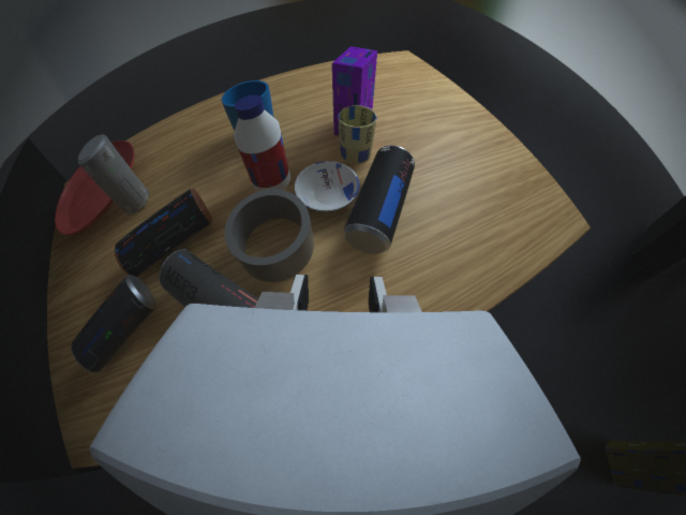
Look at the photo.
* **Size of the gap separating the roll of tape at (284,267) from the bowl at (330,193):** 9 millimeters
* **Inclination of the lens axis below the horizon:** 65 degrees
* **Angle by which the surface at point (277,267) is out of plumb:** 1 degree
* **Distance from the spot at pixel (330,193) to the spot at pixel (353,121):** 111 millimeters
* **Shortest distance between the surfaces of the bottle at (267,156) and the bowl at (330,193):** 17 millimeters
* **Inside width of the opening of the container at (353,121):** 47 millimeters
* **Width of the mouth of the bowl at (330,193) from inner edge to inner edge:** 76 millimeters
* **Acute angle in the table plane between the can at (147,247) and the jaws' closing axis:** 38 degrees
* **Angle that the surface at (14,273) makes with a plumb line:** 0 degrees
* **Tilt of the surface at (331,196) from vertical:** 89 degrees
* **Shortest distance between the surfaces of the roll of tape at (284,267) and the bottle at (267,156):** 32 millimeters
